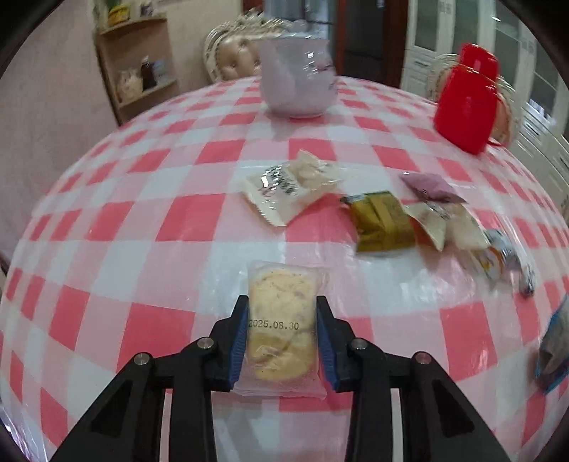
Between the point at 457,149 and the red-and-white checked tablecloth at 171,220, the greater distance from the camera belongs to the point at 457,149.
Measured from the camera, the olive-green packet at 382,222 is 139 mm away.
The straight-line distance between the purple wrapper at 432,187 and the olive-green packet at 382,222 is 79 mm.
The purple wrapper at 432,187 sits 159 mm from the camera.
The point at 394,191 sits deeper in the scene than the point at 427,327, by 79 mm.
